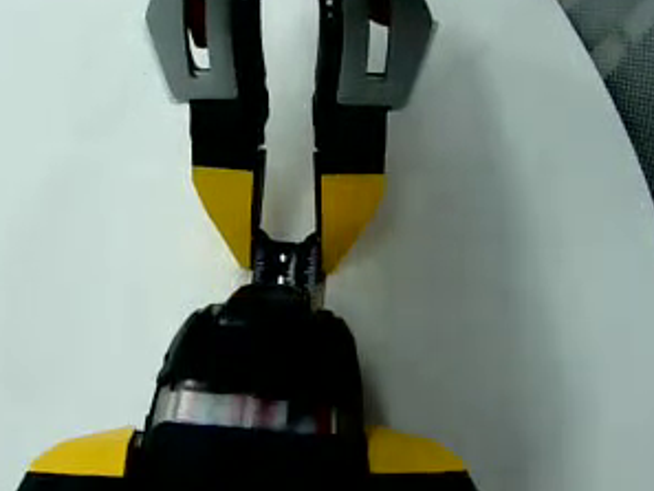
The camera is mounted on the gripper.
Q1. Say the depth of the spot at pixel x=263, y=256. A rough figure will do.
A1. Roughly 17 cm.

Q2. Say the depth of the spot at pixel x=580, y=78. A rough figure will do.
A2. Roughly 25 cm.

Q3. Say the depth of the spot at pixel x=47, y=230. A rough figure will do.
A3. Roughly 18 cm.

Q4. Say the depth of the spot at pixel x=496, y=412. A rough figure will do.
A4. Roughly 16 cm.

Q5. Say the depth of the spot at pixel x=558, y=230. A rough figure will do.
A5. Roughly 20 cm.

